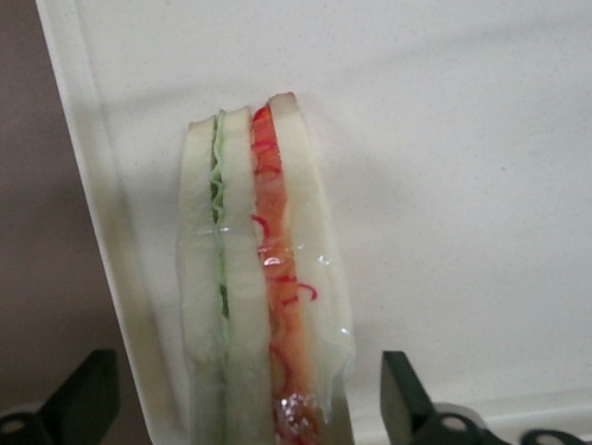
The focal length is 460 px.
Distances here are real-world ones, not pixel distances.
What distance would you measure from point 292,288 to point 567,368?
6.24 inches

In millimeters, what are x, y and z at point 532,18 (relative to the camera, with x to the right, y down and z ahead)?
(95, -82, 183)

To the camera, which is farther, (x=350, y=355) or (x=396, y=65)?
(x=350, y=355)

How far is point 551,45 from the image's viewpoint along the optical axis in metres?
0.185

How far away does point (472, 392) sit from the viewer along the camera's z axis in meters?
0.222

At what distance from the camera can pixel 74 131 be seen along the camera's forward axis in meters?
0.188

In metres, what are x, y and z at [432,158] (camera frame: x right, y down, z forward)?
(0.058, -0.027, 0.197)

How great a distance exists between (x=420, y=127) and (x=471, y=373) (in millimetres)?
118

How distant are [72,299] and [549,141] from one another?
0.739ft

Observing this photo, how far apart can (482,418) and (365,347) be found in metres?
0.068

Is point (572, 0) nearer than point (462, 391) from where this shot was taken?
Yes

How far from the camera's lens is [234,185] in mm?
168

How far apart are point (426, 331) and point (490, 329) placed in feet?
0.097

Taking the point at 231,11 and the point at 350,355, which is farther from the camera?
the point at 350,355

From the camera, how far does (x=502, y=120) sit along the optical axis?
7.58 inches

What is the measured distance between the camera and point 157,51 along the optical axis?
0.187 metres

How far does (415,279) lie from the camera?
0.687 ft

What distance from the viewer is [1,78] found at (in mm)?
193

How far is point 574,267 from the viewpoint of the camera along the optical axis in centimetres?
20.7

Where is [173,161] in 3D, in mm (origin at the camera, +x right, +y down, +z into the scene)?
(-53, -26, 197)

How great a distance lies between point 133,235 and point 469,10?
0.559ft
